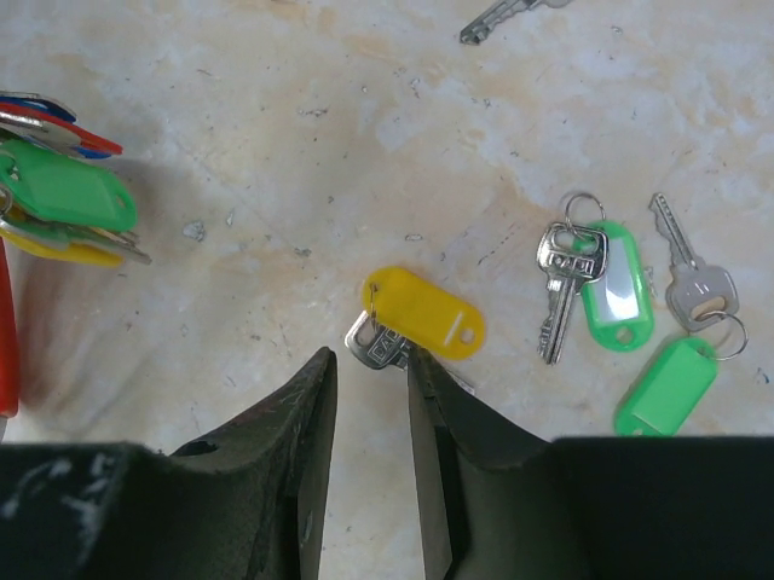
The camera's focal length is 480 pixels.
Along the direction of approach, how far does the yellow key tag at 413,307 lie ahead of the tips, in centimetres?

3.0 cm

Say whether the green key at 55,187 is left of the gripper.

Yes

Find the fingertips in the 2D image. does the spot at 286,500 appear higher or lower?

Lower

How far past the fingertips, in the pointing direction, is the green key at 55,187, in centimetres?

2.7 cm

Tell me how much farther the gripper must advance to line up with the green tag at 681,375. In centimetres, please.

0.7 cm

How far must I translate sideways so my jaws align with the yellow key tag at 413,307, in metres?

Right 0.013 m

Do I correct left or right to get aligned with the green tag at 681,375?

Right

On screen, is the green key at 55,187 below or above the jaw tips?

Above

